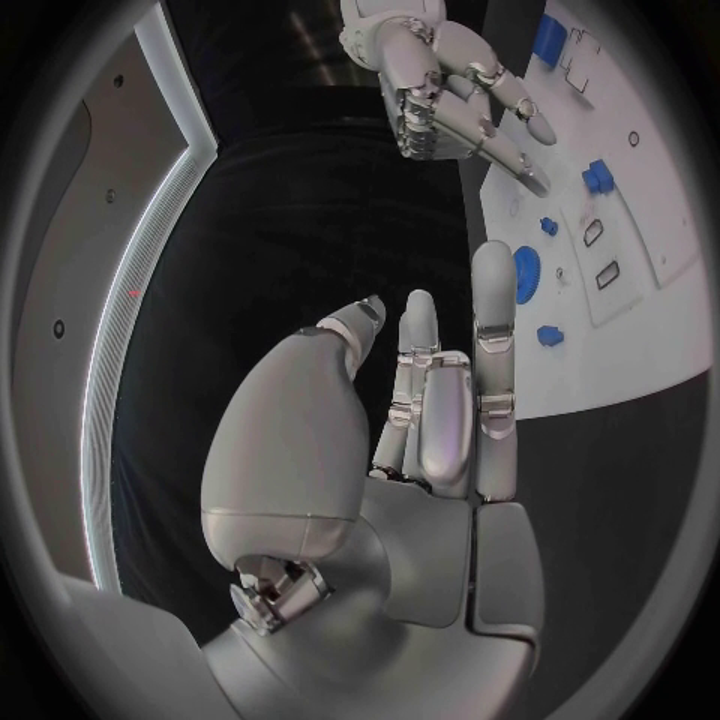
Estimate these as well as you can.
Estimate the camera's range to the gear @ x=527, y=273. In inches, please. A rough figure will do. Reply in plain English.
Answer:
Along the camera's viewing axis, the gear @ x=527, y=273 is 7in out.
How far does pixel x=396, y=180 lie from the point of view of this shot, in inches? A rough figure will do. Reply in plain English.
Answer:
From the viewpoint of this photo, pixel x=396, y=180 is 32in away.
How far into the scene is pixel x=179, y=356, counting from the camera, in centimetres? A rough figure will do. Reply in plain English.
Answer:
The z-distance from the camera to pixel x=179, y=356 is 64cm.
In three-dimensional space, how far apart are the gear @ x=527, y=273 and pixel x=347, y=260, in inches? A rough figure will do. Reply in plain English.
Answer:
Between the gear @ x=527, y=273 and pixel x=347, y=260, the distance is 25in.
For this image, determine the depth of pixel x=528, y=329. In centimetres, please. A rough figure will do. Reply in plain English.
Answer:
The range from the camera to pixel x=528, y=329 is 20cm.
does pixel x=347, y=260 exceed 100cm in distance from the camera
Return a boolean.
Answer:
False
